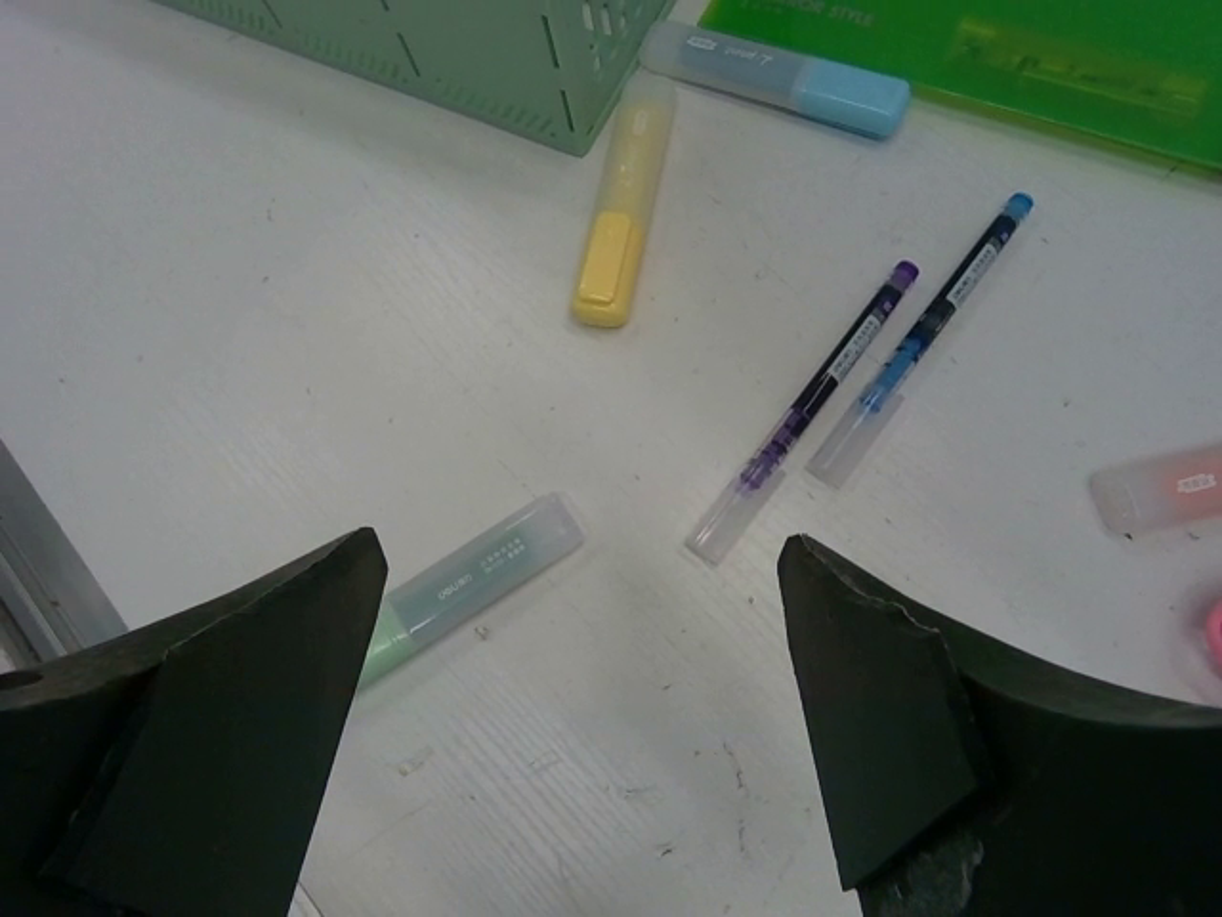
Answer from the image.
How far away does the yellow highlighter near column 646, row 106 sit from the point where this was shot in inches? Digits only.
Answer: 12.8
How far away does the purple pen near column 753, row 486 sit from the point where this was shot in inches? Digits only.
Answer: 11.0
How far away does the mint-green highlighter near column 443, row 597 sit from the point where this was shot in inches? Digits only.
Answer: 11.0
